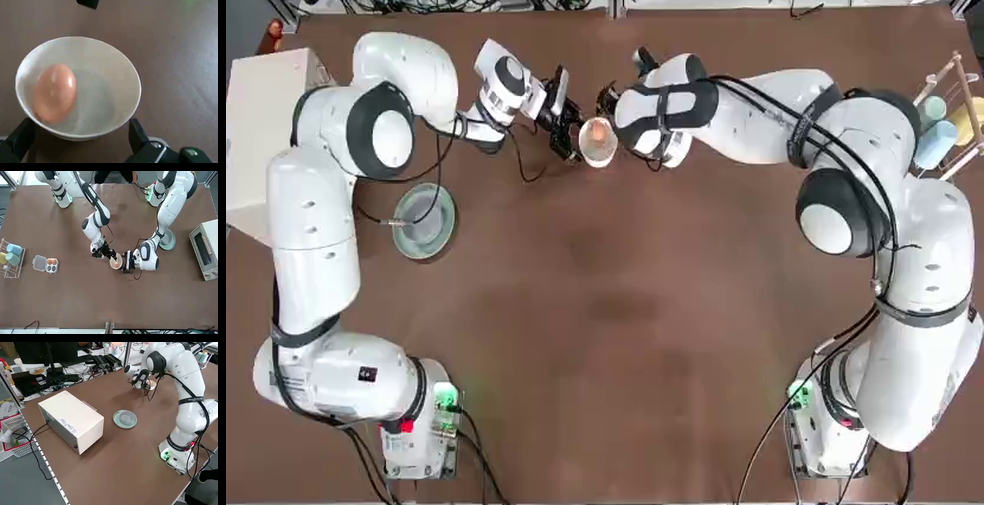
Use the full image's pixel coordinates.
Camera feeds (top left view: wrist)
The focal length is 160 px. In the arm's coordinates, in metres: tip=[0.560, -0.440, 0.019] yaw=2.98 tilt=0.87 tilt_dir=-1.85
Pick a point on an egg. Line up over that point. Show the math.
Egg: at (54, 92)
Where the gripper would land: (81, 126)
Gap right in the image ≈ -0.028 m
Gap up in the image ≈ 0.015 m
Image right, in the arm's axes = (cos(yaw), sin(yaw)) = (cos(2.98), sin(2.98)) = (-0.987, 0.161)
Image up, in the arm's axes = (-sin(yaw), cos(yaw)) = (-0.161, -0.987)
Move = gap right · image right + gap up · image up = -0.028 · (-0.987, 0.161) + 0.015 · (-0.161, -0.987) = (0.025, -0.019) m
New position = tip + move = (0.560, -0.440) + (0.025, -0.019) = (0.585, -0.459) m
Distance to move = √(0.025² + (-0.019)²) = 0.031 m
Lined up already (within 0.02 m)? 0.031 ≥ 0.02, so no
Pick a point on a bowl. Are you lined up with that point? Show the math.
Bowl: at (121, 70)
Where the gripper would land: (81, 126)
Gap right in the image ≈ 0.041 m
Gap up in the image ≈ 0.054 m
Image right, in the arm's axes = (cos(yaw), sin(yaw)) = (cos(2.98), sin(2.98)) = (-0.987, 0.161)
Image up, in the arm's axes = (-sin(yaw), cos(yaw)) = (-0.161, -0.987)
Move = gap right · image right + gap up · image up = 0.041 · (-0.987, 0.161) + 0.054 · (-0.161, -0.987) = (-0.049, -0.047) m
New position = tip + move = (0.560, -0.440) + (-0.049, -0.047) = (0.511, -0.487) m
Distance to move = √((-0.049)² + (-0.047)²) = 0.068 m
Lined up (within 0.02 m)? 0.068 ≥ 0.02, so no
